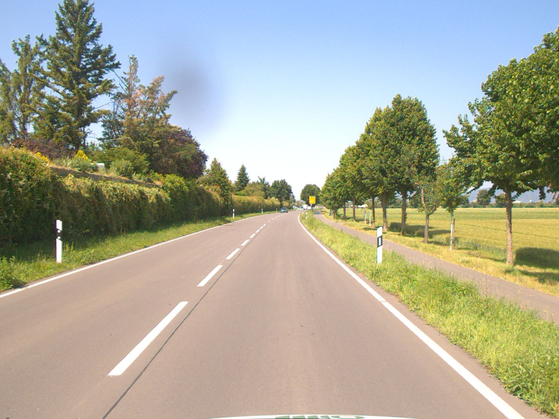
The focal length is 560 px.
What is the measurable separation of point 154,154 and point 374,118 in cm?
2404

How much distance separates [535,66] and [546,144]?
7.98 ft

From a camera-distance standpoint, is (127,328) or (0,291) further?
(0,291)

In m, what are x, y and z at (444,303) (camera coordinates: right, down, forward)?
(2.40, 1.30, 8.15)

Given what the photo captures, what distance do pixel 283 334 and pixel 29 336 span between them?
3.04 meters

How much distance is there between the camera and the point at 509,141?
17.2 meters

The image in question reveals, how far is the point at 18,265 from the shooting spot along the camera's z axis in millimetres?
12490

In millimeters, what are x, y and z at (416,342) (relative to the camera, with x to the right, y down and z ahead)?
(1596, 1481, 6556)

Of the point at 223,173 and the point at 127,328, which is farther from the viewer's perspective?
the point at 223,173

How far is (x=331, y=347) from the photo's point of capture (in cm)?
631

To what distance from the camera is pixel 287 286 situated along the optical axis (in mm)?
11079

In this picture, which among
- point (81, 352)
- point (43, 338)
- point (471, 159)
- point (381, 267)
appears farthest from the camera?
point (471, 159)

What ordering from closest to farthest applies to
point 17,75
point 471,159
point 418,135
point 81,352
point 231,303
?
point 81,352, point 231,303, point 471,159, point 17,75, point 418,135

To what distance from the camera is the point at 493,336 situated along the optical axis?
20.6ft

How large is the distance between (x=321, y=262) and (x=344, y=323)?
8763 mm

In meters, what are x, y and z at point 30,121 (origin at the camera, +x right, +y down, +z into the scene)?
(-17.61, -5.96, 40.18)

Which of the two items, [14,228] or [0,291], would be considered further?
[14,228]

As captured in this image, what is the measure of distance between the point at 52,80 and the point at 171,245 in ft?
79.7

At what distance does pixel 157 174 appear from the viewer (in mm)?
37365

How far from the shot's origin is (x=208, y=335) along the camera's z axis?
691 cm

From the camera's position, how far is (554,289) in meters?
16.1

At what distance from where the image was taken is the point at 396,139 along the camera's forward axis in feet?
149

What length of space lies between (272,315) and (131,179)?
2252cm
